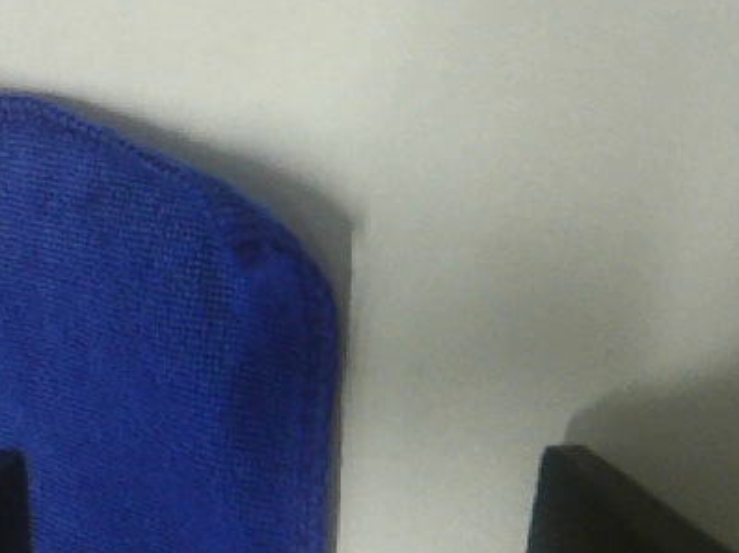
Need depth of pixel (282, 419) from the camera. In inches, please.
Roughly 6 inches
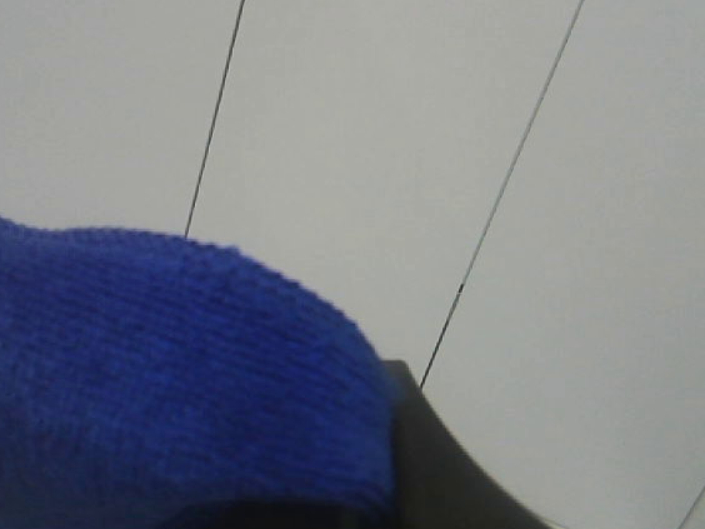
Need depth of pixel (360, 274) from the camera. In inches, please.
Roughly 28 inches
